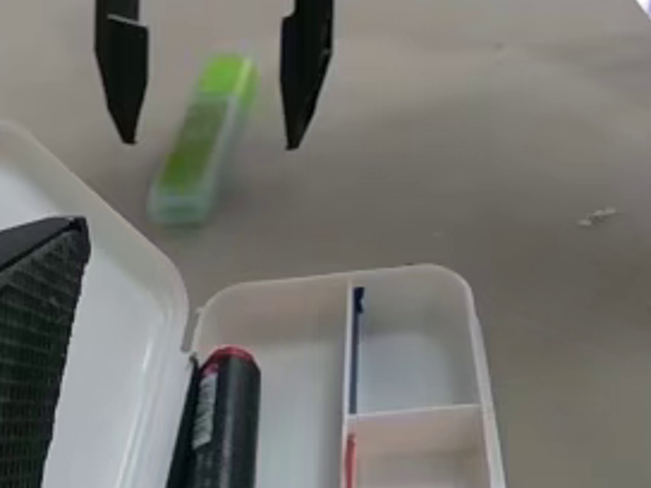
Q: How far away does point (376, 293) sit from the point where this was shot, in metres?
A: 0.308
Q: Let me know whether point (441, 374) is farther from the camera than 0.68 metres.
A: No.
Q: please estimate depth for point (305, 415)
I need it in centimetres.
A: 28.1
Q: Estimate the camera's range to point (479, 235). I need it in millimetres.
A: 334
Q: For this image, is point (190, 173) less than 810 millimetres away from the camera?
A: Yes.
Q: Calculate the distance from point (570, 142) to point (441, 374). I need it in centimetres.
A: 14.0
